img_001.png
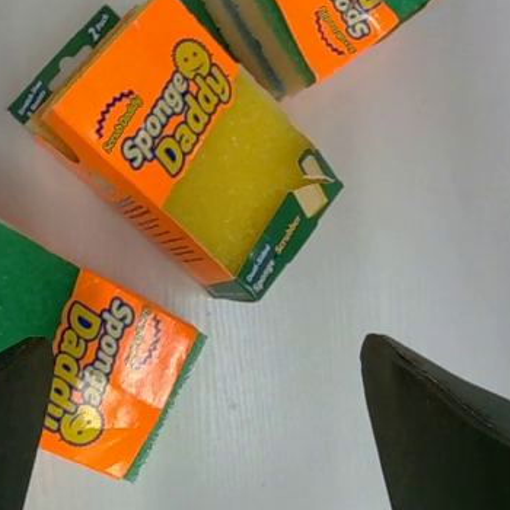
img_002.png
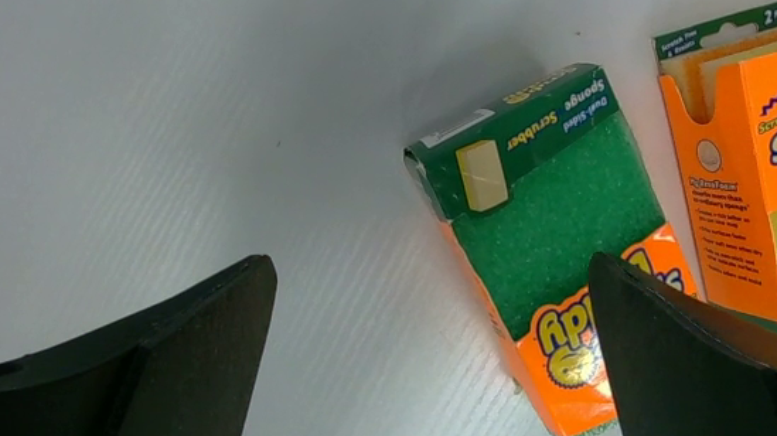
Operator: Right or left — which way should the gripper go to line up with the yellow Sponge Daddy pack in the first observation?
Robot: left
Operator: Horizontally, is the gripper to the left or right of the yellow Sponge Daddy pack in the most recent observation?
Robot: left
